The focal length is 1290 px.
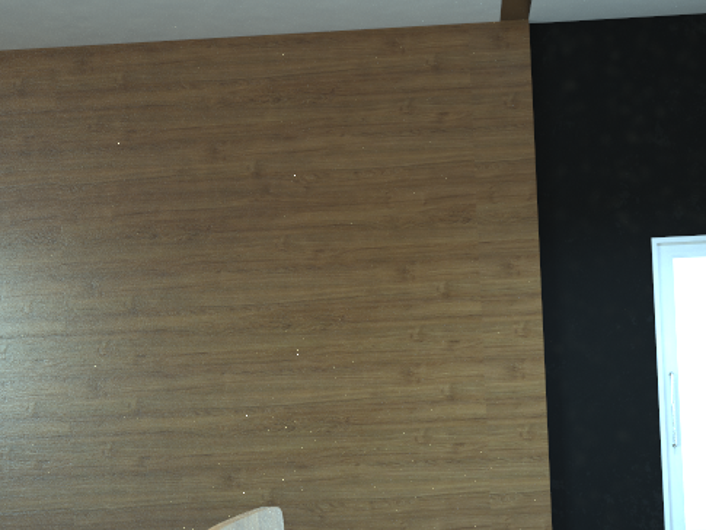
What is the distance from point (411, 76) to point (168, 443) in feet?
10.1

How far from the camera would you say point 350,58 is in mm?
9146

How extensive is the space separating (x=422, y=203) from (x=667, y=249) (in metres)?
1.74

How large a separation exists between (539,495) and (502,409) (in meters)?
0.64

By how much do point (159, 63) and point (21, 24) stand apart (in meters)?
1.00

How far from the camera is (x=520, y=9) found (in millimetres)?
8801

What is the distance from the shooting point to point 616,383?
890cm

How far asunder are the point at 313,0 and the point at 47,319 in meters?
2.94

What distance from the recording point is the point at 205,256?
914 centimetres

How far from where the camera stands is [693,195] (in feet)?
29.4

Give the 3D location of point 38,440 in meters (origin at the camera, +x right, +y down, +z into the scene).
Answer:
(-2.22, 1.24, 9.15)

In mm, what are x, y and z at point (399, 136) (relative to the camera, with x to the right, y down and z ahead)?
(328, -895, 9075)

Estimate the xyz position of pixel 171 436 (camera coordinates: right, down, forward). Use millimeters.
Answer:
(-1278, 1205, 9065)

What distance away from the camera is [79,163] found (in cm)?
927

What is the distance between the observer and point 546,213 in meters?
9.04

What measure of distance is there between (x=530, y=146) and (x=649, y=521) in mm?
2740

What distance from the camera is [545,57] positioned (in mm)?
9123

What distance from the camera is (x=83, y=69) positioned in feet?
30.6
